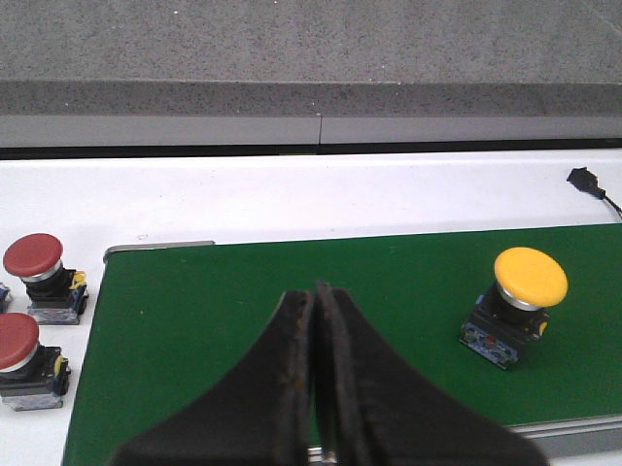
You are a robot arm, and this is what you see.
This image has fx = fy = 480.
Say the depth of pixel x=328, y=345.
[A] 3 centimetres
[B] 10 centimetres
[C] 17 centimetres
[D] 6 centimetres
B
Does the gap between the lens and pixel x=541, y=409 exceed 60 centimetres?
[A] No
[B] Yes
A
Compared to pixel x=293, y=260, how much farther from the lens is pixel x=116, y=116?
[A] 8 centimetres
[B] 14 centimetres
B
